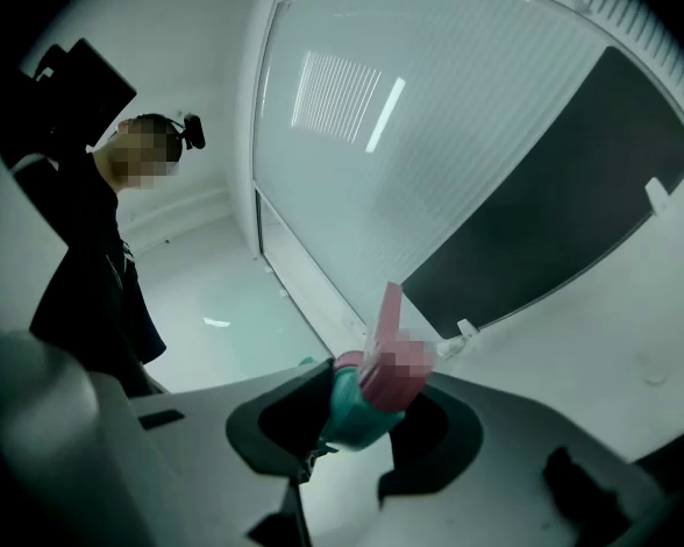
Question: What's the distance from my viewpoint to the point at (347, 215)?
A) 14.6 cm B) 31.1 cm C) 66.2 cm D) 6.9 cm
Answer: C

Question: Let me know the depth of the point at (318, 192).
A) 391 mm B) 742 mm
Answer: B

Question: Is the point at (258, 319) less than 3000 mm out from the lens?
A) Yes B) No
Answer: A

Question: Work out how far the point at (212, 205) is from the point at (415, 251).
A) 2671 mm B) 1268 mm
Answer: A

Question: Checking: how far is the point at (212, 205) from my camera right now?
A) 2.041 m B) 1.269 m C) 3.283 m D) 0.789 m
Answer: A

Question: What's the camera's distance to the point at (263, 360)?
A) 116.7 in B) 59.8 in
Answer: B

